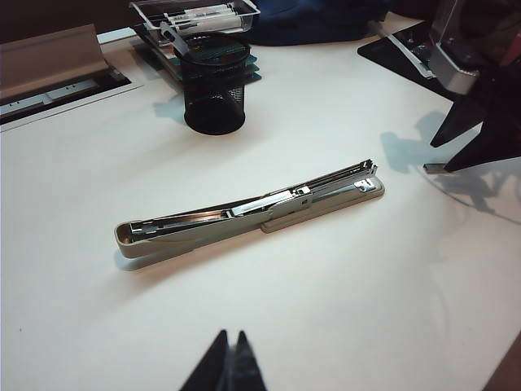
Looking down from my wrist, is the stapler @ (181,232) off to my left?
Yes
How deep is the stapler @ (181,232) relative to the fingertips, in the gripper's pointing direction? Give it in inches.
Around 8.3 in to go.
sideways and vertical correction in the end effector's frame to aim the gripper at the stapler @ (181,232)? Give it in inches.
Move 2.8 in left and 4.4 in down.
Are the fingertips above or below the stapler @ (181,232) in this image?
The fingertips appear below the stapler @ (181,232) in the image.
